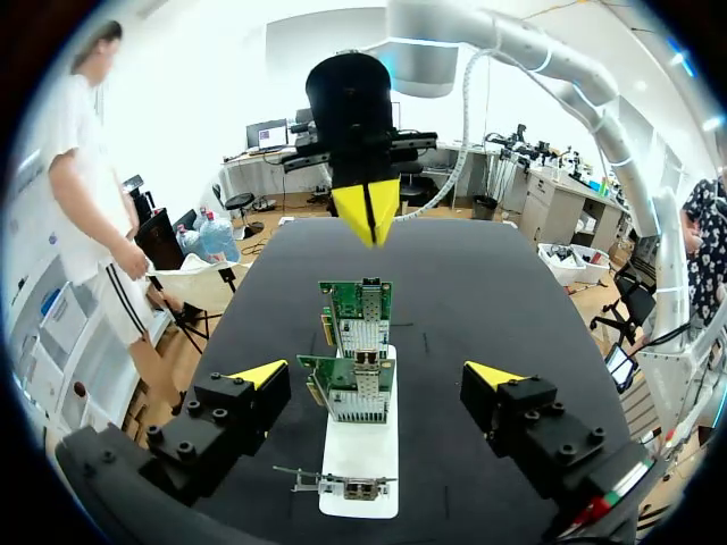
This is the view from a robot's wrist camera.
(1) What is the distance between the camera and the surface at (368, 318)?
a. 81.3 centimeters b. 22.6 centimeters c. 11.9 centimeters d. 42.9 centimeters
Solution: b. 22.6 centimeters
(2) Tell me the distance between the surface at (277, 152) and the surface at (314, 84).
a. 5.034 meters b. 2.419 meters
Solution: b. 2.419 meters
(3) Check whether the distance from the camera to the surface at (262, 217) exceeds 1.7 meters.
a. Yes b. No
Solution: a. Yes
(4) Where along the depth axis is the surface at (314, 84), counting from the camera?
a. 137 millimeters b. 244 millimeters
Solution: a. 137 millimeters
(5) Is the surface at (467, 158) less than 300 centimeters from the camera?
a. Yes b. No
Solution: a. Yes
